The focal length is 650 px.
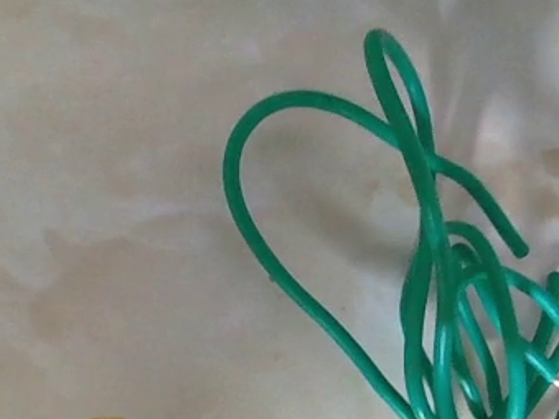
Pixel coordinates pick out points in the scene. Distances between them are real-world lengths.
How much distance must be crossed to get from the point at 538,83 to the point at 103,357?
0.110 metres

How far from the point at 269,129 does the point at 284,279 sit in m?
0.030

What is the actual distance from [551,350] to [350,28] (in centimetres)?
8.1

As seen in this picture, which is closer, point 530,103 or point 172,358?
point 172,358

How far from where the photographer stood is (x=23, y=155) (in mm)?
115

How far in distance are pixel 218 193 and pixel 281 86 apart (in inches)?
0.99

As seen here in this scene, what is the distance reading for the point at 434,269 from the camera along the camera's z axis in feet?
0.396

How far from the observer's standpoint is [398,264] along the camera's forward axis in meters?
0.134

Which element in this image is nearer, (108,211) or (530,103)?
(108,211)

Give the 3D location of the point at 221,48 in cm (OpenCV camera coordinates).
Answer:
(-1.1, -3.1, 12.7)

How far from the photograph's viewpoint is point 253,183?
0.415 feet

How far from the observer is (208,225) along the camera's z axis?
123mm

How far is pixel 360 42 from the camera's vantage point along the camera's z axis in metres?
0.136

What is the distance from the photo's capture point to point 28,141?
115 millimetres

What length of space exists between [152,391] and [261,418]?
21 millimetres

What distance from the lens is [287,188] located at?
129mm

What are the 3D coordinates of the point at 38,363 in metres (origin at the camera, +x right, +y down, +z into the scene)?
(-0.042, 0.027, 0.112)

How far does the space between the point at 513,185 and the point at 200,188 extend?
0.069 meters

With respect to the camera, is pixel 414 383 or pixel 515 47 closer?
pixel 414 383

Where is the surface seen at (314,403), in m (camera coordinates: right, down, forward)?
(0.007, 0.038, 0.126)

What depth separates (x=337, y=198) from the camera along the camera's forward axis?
0.431ft
